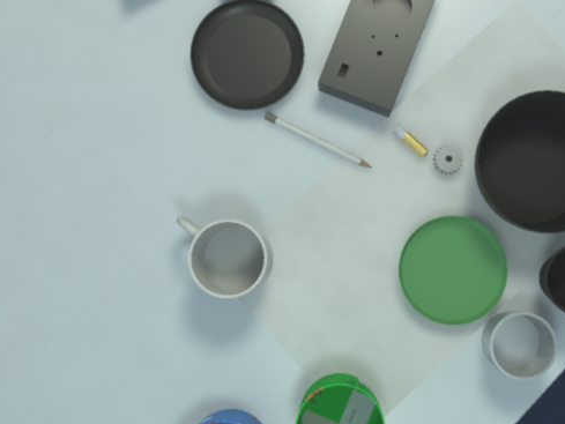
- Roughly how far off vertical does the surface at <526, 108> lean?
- 13 deg.
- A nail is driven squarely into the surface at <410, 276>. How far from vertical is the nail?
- 0 deg.
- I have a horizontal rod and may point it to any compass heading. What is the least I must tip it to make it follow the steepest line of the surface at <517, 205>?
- 0 deg.
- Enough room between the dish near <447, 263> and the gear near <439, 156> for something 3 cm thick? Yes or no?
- Yes.
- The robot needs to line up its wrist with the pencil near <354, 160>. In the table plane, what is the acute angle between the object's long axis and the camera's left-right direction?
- 27 deg.
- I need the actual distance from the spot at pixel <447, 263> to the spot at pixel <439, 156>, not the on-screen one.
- 13 cm.
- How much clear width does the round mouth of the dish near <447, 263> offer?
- 13 cm.
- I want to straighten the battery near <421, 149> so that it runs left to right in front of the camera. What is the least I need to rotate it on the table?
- 42 deg.
